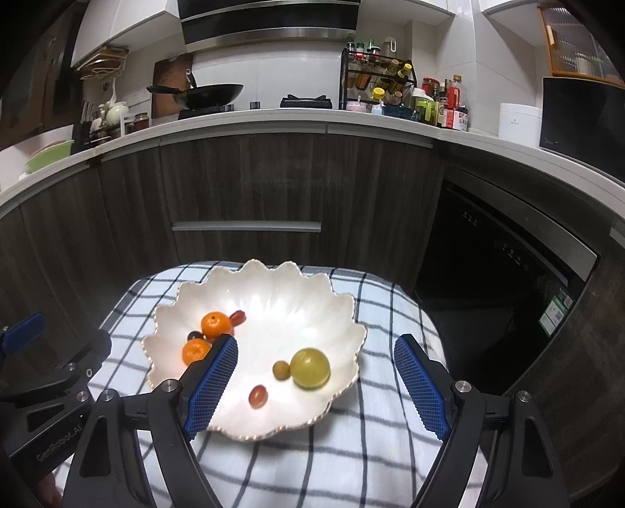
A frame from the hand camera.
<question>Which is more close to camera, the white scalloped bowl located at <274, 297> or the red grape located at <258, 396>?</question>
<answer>The red grape is in front.</answer>
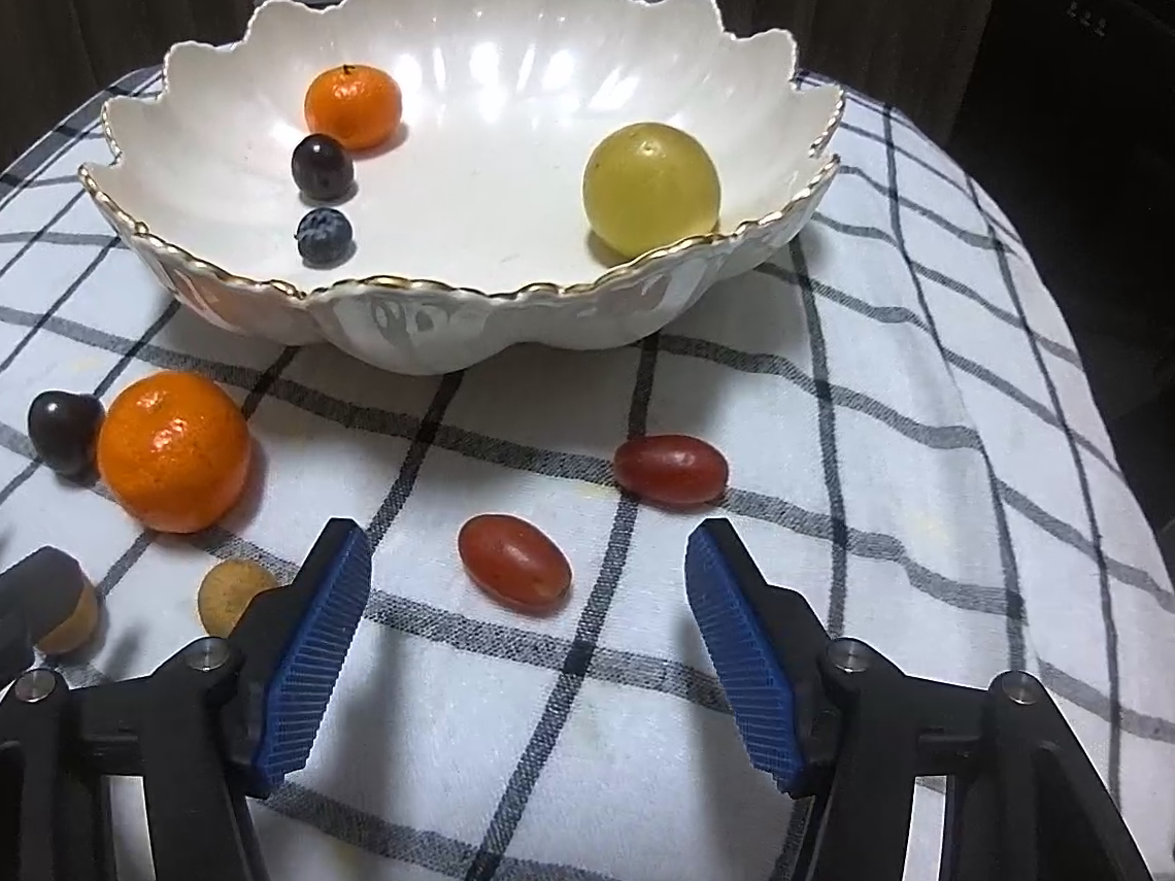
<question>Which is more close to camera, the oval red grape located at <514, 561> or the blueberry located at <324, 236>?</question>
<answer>The oval red grape is in front.</answer>
